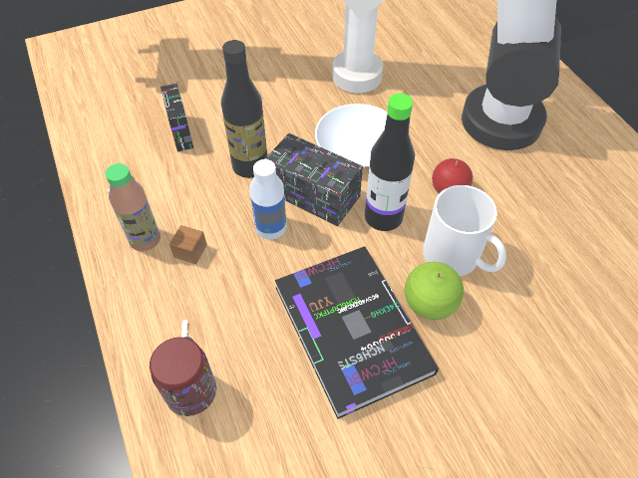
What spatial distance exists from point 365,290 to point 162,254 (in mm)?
305

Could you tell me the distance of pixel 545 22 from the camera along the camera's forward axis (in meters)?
0.83

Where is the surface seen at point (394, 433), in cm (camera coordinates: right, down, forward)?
(9.2, 23.8, 72.1)

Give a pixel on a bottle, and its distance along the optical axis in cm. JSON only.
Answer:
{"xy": [132, 208], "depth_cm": 79.6}

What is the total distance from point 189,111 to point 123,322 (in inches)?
16.54

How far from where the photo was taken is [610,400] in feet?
2.44

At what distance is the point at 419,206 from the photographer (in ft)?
3.03

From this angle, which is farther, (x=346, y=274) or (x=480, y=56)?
(x=480, y=56)

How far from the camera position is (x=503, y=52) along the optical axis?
0.86m

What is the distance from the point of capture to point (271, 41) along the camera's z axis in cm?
116.4

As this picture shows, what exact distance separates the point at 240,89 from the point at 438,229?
0.34m

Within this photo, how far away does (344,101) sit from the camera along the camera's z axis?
41.91 inches

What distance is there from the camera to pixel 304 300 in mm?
804

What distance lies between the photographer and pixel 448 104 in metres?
1.06

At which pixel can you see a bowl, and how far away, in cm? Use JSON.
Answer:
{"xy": [351, 131], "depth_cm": 101.4}

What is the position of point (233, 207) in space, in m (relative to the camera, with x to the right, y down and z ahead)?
(-0.133, -0.049, 0.924)

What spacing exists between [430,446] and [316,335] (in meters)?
0.20

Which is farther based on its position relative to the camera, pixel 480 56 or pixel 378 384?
pixel 480 56

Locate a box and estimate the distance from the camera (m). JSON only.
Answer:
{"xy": [176, 117], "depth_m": 0.934}
